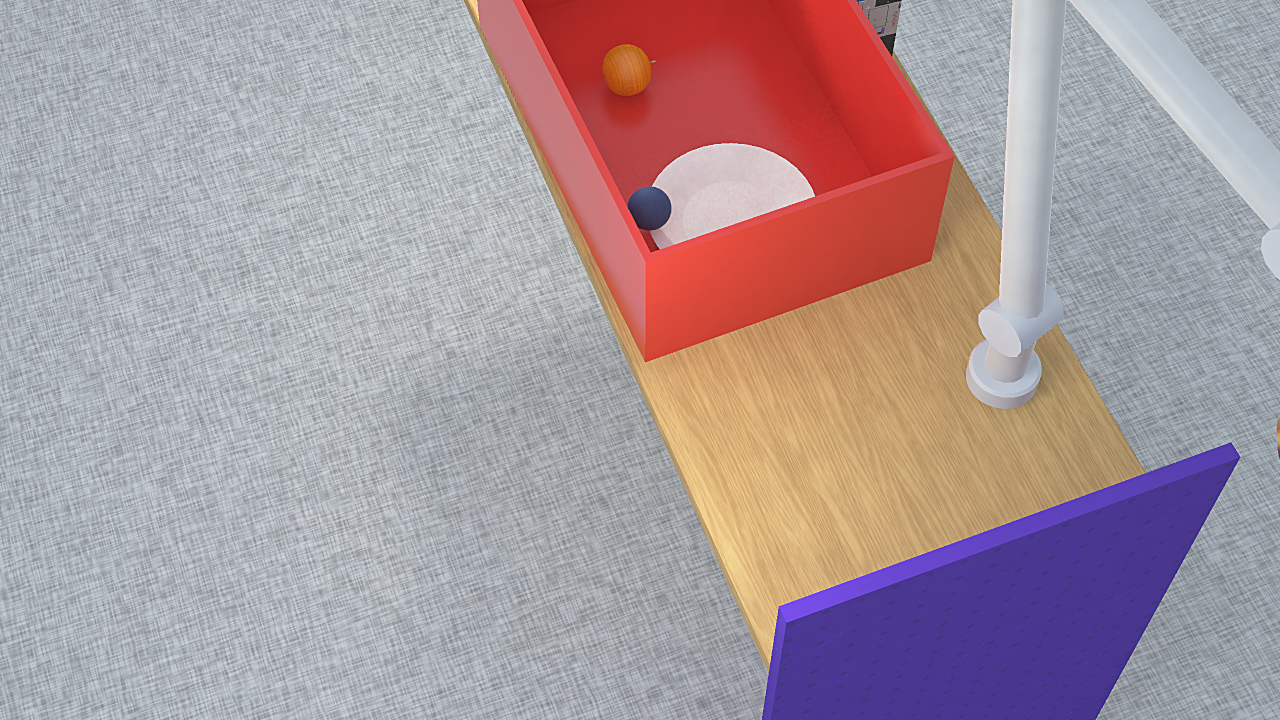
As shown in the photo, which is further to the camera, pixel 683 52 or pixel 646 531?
pixel 646 531

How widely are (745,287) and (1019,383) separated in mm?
354

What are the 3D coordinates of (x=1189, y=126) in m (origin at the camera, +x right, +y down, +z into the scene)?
(0.505, -0.215, 1.775)

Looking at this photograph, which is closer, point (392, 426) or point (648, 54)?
point (648, 54)

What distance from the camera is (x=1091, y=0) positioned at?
179.8 centimetres

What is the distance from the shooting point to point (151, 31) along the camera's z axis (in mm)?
3548

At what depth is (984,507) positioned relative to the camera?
230.4cm

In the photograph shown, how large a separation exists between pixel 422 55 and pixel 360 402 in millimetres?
736

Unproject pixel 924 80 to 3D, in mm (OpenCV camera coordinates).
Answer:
(514, -505, 3488)

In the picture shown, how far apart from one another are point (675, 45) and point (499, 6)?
28.0 cm

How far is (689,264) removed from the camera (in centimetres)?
226.4

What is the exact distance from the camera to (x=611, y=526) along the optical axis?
3016 millimetres

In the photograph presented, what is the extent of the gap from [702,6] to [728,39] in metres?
0.070

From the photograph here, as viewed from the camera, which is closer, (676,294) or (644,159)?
(676,294)

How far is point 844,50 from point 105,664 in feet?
4.673

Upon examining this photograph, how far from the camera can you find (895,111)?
2405 mm

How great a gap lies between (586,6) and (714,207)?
1.287 feet

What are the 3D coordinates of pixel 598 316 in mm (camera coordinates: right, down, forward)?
(-69, -73, 3221)

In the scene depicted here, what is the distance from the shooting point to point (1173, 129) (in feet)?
11.253

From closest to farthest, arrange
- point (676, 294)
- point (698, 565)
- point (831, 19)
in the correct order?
point (676, 294) < point (831, 19) < point (698, 565)

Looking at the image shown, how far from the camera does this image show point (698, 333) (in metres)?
2.404

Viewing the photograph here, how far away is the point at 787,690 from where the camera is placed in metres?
2.181

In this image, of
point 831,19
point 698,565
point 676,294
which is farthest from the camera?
point 698,565
